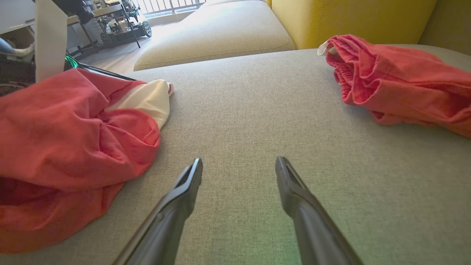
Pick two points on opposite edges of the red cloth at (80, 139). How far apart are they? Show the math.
Real span ~ 13.9 cm
Edges: (80, 70), (80, 229)
Span in the image = 229 - 70 = 159 px
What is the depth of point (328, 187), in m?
0.14
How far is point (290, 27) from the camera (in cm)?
64.9
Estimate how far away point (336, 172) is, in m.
0.15
